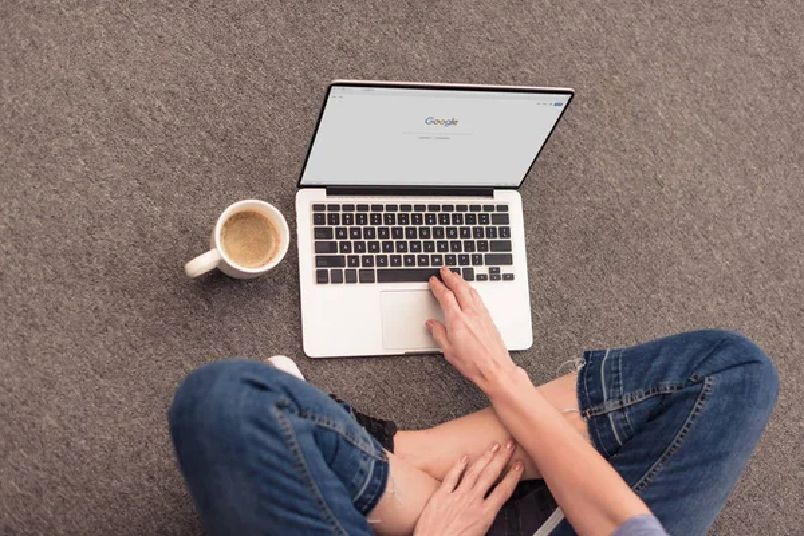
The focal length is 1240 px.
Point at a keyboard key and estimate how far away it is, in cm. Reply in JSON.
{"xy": [406, 275], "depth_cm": 164.6}
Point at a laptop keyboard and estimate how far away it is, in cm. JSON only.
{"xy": [409, 241], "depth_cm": 165.5}
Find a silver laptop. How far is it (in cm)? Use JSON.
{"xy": [414, 209], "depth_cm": 165.9}
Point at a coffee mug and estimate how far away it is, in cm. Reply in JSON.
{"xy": [244, 241], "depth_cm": 158.5}
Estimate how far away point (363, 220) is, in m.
1.641
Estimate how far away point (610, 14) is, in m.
1.858
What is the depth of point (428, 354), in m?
1.689
